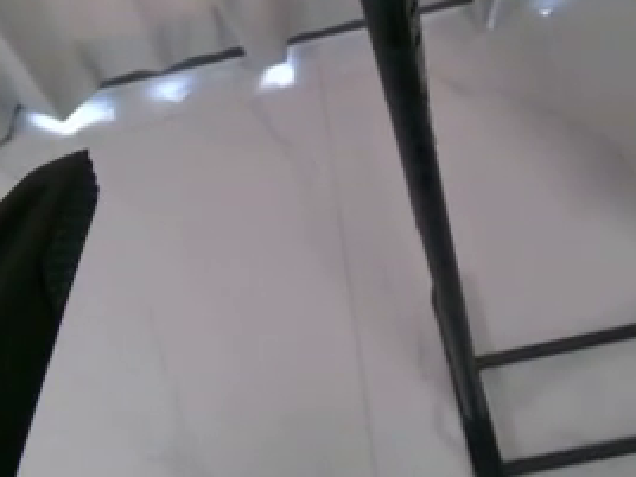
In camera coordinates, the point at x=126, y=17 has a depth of 1381mm.
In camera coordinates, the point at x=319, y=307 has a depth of 1158mm.
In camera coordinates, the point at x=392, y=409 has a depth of 1054mm.
